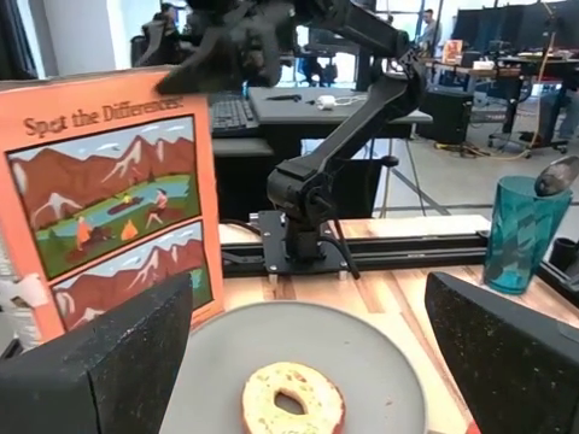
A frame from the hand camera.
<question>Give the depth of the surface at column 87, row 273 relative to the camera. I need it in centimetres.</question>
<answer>34.1 centimetres</answer>
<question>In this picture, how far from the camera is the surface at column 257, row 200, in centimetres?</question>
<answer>104.9 centimetres</answer>
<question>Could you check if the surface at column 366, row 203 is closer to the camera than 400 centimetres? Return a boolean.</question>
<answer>true</answer>
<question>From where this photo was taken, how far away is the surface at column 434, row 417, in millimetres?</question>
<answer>388 millimetres</answer>
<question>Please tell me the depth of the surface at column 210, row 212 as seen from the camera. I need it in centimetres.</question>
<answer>43.9 centimetres</answer>
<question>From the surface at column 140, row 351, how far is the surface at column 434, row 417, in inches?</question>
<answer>15.7 inches</answer>
